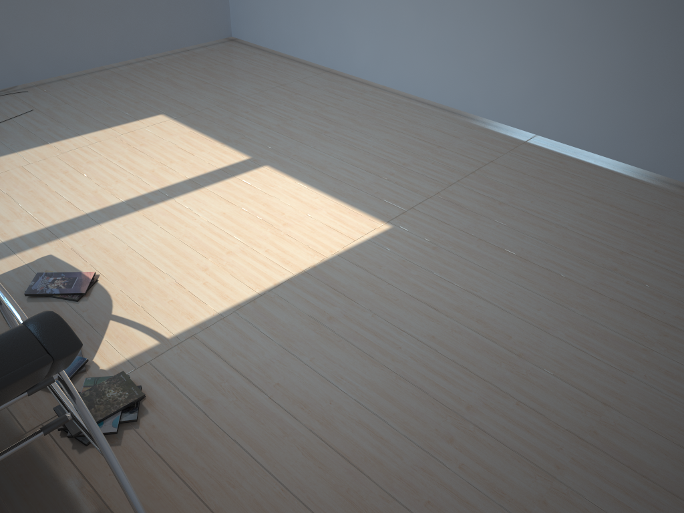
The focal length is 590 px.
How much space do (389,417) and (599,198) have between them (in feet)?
8.26

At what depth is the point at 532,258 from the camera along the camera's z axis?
3.50 metres

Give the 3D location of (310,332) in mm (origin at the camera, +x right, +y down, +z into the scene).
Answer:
(-154, 376, 2937)

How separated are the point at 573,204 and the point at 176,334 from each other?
2752mm

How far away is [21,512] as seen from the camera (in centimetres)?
212

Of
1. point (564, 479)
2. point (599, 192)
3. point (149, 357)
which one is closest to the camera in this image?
point (564, 479)

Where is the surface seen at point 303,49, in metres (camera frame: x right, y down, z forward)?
(-0.41, -2.22, 6.37)

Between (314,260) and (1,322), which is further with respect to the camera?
(314,260)

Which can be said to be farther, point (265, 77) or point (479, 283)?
point (265, 77)

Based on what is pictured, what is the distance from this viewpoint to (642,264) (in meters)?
3.48

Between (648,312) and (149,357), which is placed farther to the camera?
(648,312)

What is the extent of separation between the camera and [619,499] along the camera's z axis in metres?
2.22

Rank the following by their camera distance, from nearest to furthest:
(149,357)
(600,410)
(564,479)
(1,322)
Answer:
(564,479)
(600,410)
(149,357)
(1,322)

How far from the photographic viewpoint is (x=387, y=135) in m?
4.93

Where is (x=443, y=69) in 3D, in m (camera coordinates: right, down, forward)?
(0.91, -1.66, 5.26)

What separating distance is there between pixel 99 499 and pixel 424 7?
179 inches

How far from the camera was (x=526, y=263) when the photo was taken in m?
3.46

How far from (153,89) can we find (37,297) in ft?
10.4

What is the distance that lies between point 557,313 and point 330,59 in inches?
160

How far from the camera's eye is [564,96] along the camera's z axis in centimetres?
461

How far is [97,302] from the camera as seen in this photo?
3.08 m

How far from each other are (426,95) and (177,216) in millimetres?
2802

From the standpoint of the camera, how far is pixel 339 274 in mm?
3336
